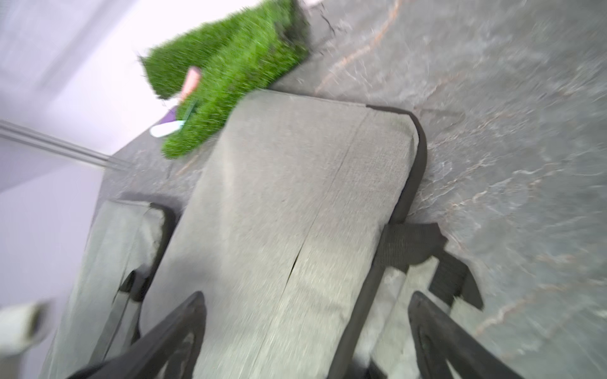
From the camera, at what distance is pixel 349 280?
0.185 meters

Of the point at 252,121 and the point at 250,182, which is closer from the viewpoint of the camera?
the point at 250,182

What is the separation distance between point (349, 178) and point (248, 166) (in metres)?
0.140

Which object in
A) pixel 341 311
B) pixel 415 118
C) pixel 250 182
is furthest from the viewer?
pixel 250 182

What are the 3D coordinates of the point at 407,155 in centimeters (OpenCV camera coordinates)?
(9.9, -2.8, 20.1)

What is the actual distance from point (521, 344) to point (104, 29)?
706 mm

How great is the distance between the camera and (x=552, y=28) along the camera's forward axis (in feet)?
0.648

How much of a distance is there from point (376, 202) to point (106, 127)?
77.3 cm

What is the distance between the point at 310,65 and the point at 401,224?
0.264 meters

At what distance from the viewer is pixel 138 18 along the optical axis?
1.276 feet

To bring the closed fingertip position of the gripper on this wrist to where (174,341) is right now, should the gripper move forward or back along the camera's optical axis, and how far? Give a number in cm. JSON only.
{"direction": "back", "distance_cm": 2.1}

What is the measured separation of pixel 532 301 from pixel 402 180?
0.405ft

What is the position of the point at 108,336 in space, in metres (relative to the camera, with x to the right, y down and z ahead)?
(-0.323, 0.233, 0.353)

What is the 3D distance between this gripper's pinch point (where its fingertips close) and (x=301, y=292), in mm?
113

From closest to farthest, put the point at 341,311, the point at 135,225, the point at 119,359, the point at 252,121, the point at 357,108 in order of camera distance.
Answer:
the point at 119,359, the point at 341,311, the point at 357,108, the point at 252,121, the point at 135,225

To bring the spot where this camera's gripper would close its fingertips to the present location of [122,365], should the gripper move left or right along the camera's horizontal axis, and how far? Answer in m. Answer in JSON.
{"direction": "left", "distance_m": 0.050}

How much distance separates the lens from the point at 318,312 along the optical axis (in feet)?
0.621

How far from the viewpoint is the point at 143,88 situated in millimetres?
513

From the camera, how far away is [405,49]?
26.3 centimetres

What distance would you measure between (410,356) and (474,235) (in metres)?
0.113

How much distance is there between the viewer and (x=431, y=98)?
0.234 meters

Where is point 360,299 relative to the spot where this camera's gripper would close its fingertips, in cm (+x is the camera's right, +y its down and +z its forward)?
(4.8, 3.9, 8.6)

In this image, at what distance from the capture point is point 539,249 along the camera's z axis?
0.540ft

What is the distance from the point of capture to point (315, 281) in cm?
19.6

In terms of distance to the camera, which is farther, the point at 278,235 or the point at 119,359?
the point at 278,235

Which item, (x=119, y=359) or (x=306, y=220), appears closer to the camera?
(x=119, y=359)

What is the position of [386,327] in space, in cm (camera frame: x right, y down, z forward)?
(7.8, 12.1, 19.7)
